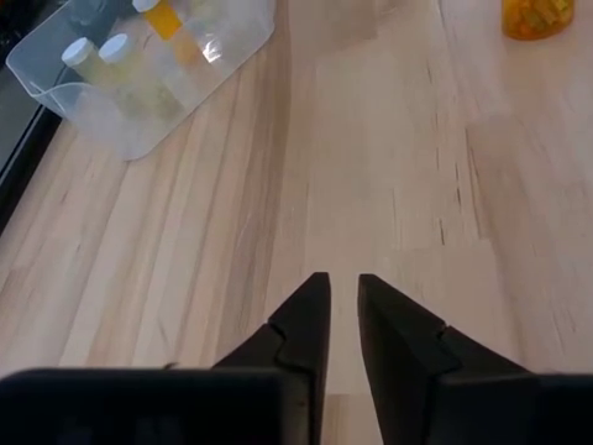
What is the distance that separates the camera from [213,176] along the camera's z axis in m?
0.29

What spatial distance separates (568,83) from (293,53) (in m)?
0.20

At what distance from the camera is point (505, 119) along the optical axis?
213 millimetres

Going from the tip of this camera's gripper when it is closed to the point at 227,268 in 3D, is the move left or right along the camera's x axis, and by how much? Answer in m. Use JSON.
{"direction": "left", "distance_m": 0.055}

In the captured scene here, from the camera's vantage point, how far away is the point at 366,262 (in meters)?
0.20

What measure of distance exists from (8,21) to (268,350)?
4814mm

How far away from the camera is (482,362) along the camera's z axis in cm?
5.9

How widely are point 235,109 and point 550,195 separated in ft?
0.75

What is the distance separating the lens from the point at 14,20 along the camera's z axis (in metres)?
3.73

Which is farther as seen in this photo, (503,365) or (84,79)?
(84,79)

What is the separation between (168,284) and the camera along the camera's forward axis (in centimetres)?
25.2

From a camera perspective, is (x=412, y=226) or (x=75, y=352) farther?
(x=75, y=352)

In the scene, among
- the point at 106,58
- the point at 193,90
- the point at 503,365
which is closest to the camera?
the point at 503,365

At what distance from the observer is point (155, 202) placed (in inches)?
11.80

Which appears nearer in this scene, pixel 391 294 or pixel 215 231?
pixel 391 294

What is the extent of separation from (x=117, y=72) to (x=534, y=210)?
0.29 meters

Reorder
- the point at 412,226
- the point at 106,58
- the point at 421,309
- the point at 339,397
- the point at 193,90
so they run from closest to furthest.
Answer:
1. the point at 421,309
2. the point at 339,397
3. the point at 412,226
4. the point at 106,58
5. the point at 193,90

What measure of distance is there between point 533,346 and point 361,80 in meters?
0.20

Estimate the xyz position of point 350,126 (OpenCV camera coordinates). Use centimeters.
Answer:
(3.5, -6.2, 25.8)

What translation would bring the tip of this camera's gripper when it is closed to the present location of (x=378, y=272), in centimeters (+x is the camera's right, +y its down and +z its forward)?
(2.6, 0.5, 8.9)

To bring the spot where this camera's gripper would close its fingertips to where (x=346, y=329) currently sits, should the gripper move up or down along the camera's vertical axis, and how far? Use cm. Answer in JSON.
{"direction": "down", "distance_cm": 3.1}

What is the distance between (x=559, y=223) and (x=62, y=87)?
0.31 m

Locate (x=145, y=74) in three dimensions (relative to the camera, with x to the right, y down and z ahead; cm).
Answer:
(-11.3, -11.1, 30.5)

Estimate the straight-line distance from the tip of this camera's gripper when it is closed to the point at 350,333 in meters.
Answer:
0.09

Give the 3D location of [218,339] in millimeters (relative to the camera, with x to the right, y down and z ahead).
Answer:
(-42, 63, 216)

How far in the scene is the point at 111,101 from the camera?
0.30m

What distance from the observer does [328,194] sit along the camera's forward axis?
9.32 inches
